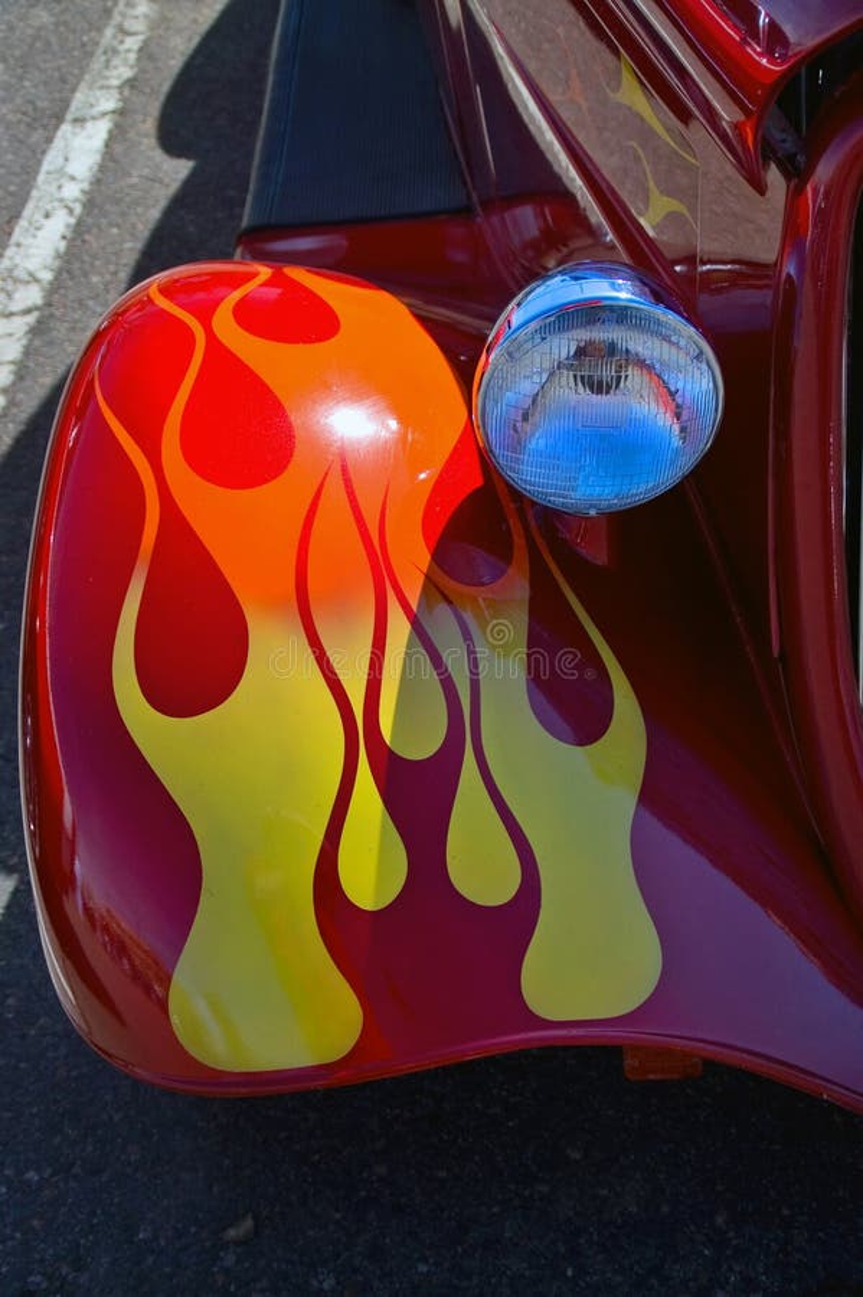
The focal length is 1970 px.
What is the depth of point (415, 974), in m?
1.495
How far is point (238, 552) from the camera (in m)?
1.579
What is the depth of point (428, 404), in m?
1.672
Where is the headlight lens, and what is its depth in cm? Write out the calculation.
Pixel: (595, 391)
Edges: (592, 264), (598, 512)
Apparent size = √((598 - 592)² + (512 - 264)²) = 248 px
Actual size ≈ 18.5 cm
Depth = focal length × actual size / apparent size = 1970 × 18.5 / 248 = 147.0 cm
